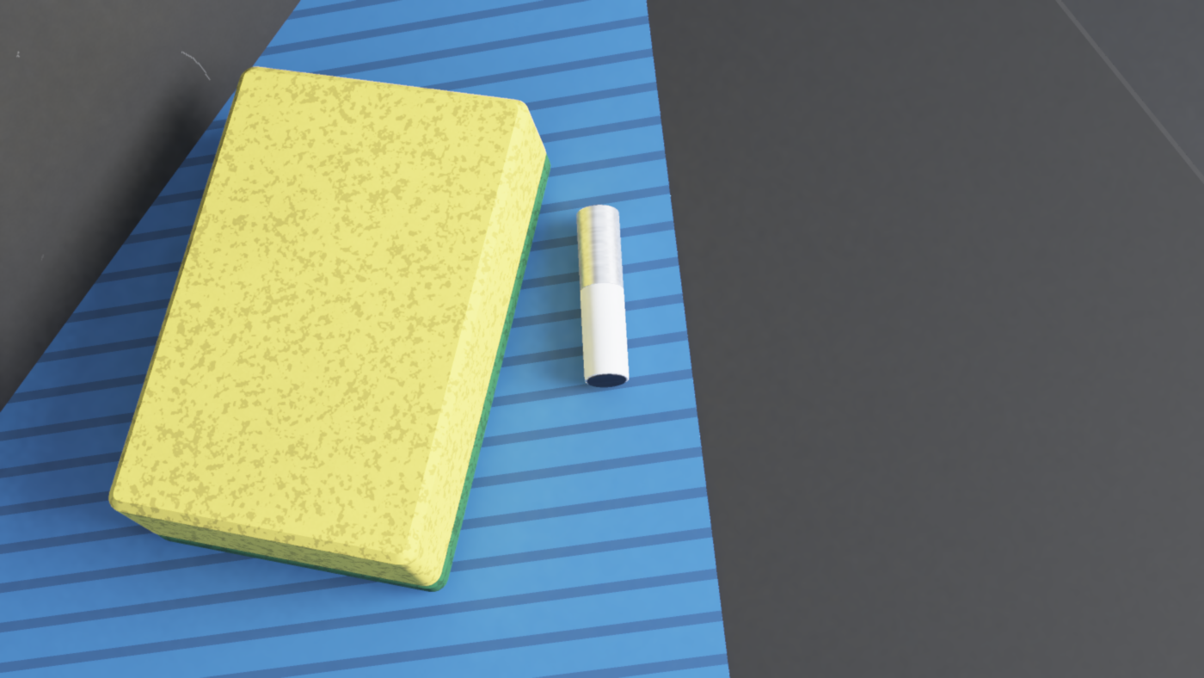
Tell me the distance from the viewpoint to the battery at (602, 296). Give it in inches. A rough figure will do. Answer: 16 inches
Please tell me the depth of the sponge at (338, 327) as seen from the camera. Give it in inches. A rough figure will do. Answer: 16 inches
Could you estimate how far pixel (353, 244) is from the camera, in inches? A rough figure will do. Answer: 16 inches
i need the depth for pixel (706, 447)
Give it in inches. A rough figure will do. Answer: 16 inches
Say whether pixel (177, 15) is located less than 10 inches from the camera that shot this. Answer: nope
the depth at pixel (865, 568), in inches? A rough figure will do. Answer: 16 inches
